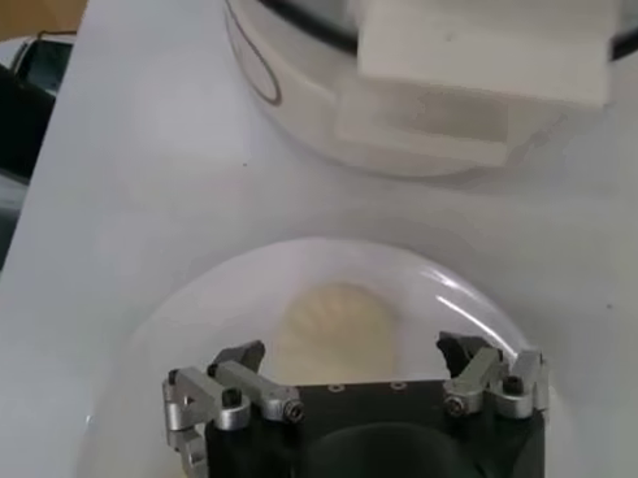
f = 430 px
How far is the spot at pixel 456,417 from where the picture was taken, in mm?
144 millimeters or so.

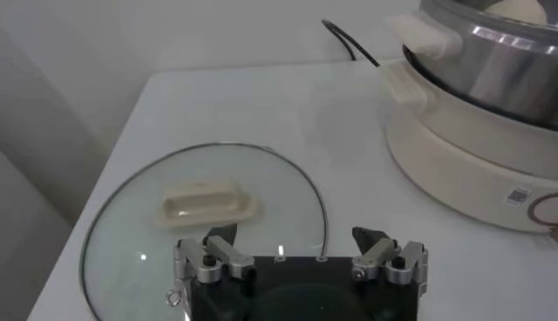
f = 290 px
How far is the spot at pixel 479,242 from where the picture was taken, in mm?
336 millimeters or so.

